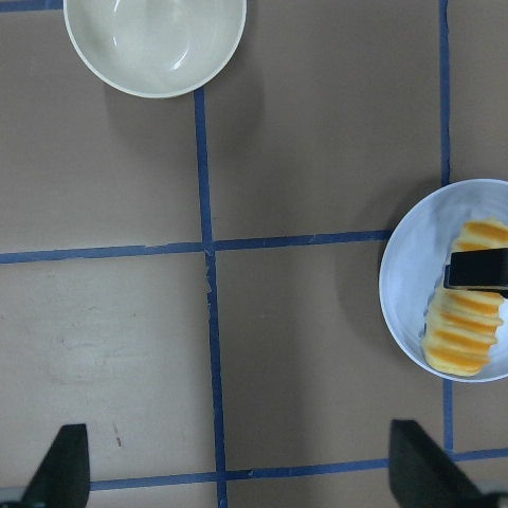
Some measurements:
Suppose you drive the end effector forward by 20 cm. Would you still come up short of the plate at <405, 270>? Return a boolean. True
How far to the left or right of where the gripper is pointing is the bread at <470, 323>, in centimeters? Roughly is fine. 24 cm right
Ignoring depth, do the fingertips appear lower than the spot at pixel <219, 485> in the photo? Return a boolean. False
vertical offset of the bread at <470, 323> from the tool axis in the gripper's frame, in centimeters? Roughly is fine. 4 cm down
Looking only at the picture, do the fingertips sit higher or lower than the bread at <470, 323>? Lower
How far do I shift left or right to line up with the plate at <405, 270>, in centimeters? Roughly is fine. 20 cm right
